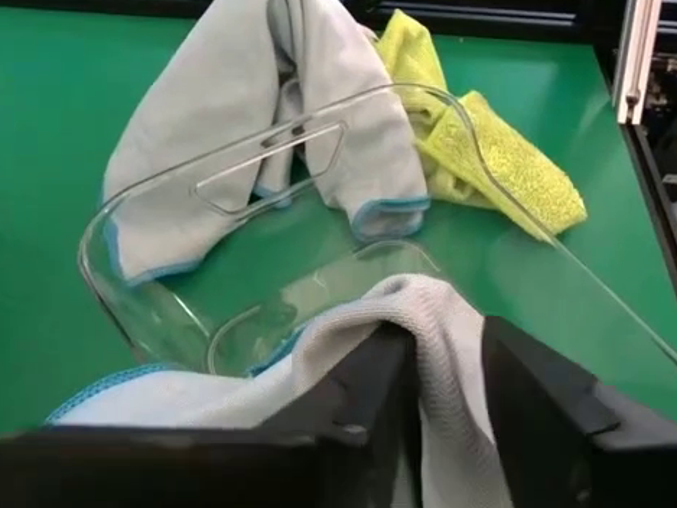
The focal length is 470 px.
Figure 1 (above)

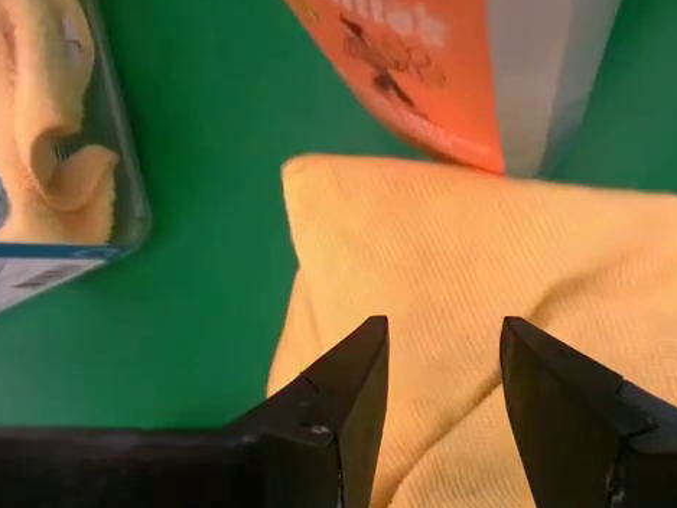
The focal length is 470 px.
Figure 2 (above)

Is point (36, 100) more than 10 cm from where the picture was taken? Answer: yes
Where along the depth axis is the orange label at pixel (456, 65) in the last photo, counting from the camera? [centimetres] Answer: The picture puts the orange label at pixel (456, 65) in the last photo at a depth of 9.2 cm.
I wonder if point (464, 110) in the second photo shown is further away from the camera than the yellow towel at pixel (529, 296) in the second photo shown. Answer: no
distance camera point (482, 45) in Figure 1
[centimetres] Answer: The camera is separated from point (482, 45) in Figure 1 by 42.6 cm.
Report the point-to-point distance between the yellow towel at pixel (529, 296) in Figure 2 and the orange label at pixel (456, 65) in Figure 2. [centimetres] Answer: The distance from the yellow towel at pixel (529, 296) in Figure 2 to the orange label at pixel (456, 65) in Figure 2 is 9.1 cm.
